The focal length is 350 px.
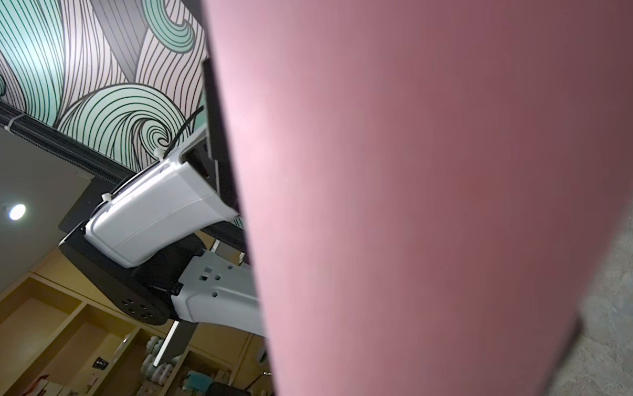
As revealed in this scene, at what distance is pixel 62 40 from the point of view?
662mm

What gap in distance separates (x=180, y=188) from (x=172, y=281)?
17.6 centimetres

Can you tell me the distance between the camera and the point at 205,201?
240 millimetres

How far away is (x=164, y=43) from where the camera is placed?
62.0 centimetres

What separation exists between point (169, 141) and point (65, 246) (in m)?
0.416

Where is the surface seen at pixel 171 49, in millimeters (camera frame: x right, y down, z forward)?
(-231, -221, 622)

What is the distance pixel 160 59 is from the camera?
63.5cm

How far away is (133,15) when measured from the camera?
0.608 metres

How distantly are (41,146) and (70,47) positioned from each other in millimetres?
212

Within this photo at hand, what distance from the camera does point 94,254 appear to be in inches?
12.84

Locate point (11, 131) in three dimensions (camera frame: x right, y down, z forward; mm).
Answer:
(-585, -114, 748)

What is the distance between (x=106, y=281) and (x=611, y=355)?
0.440 meters

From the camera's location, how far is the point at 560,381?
279mm

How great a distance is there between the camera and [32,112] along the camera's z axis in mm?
755

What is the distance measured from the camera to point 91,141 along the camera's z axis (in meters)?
0.761

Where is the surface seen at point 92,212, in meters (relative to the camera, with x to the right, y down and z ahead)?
(-0.196, 0.014, 0.329)

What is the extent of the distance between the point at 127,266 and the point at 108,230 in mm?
43
